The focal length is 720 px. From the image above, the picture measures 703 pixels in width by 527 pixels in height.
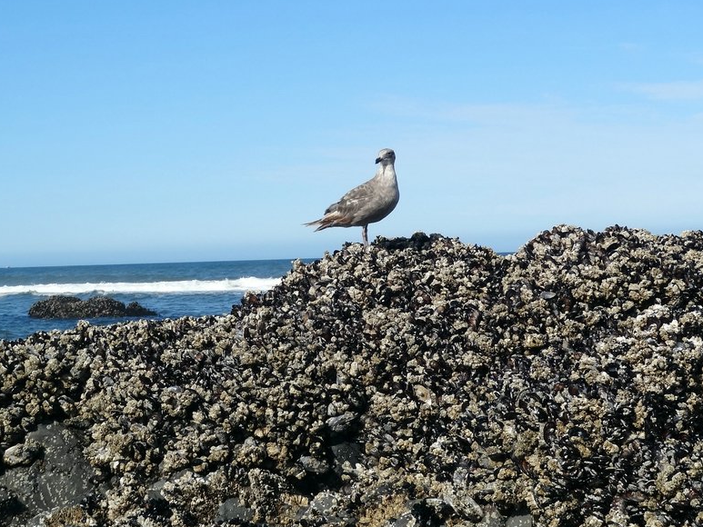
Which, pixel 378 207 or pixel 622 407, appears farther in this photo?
pixel 378 207

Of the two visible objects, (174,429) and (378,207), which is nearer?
(174,429)

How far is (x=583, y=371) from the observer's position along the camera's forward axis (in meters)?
5.83

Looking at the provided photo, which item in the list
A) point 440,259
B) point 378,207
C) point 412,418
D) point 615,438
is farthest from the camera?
point 378,207

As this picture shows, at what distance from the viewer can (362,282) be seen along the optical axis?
793 cm

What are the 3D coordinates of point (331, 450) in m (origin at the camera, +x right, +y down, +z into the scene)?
(-0.18, 1.71, 6.53)

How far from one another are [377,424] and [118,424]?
241 centimetres

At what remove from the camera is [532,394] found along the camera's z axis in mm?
5736

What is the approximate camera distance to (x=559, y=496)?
5.22 metres

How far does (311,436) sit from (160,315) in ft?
84.6

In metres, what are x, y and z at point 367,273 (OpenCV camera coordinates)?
(0.19, 0.12, 8.04)

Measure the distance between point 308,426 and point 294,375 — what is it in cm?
53

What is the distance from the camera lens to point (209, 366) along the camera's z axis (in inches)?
281

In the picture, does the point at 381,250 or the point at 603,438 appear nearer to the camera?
the point at 603,438

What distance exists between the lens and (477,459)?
224 inches

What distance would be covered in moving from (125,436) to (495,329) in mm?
3553

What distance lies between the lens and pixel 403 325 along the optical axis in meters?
6.93

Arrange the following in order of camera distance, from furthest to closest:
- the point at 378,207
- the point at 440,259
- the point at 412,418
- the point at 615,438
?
the point at 378,207 → the point at 440,259 → the point at 412,418 → the point at 615,438

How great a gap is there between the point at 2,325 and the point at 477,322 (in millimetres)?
26411

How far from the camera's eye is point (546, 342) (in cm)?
660

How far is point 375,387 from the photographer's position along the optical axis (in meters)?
6.69

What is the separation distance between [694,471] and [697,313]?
1.50 meters

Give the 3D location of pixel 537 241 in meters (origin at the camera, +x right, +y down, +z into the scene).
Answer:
(2.13, -0.25, 8.11)
